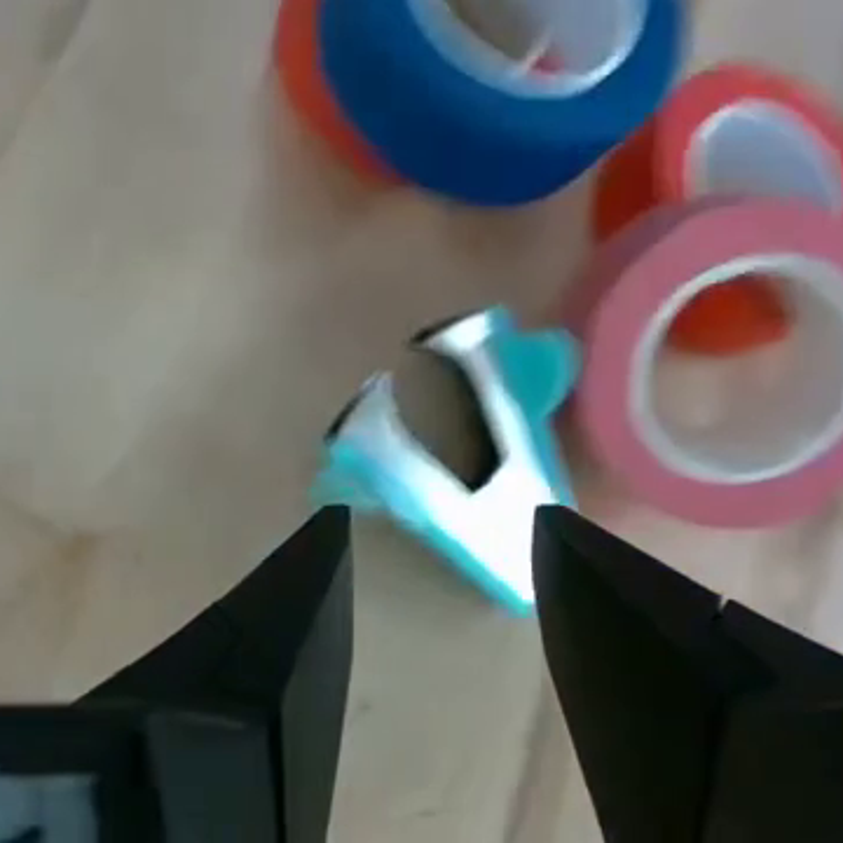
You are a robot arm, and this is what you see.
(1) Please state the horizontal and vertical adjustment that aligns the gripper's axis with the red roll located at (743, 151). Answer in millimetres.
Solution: right: 68 mm, then up: 52 mm
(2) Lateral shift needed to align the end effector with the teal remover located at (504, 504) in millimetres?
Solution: right: 10 mm
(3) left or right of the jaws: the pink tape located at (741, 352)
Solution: right
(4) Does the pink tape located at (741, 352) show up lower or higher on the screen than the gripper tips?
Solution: higher
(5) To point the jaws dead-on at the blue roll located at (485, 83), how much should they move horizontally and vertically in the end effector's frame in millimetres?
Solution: right: 5 mm, then up: 63 mm
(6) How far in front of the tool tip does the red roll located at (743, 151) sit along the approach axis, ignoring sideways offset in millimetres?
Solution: 82 mm
